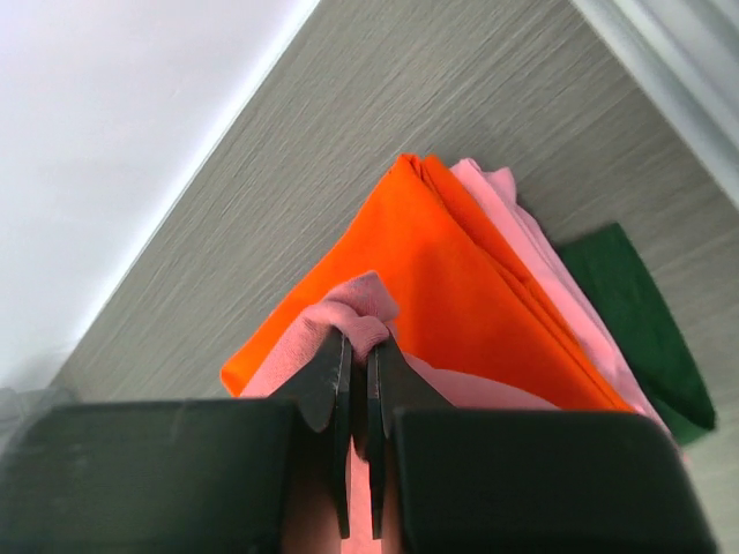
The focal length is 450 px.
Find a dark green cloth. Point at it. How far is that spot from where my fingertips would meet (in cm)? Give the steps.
Where the fingertips would meet: at (362, 331), depth ≈ 14.9 cm
Dark green cloth: at (602, 260), depth ≈ 28.3 cm
Ahead = object depth - fingertip depth = 28.3 - 14.9 = 13.4 cm
Right of the fingertips ≈ 14.8 cm
Down from the fingertips ≈ -2.8 cm
Distance = sqrt(ahead^2 + right^2 + down^2) = sqrt(13.4^2 + 14.8^2 + (-2.8)^2) = 20.2 cm
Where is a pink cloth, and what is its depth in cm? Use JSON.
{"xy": [493, 189], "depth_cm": 25.0}
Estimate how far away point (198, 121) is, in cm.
45.0
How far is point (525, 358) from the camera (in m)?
0.218
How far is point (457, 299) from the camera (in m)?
0.233
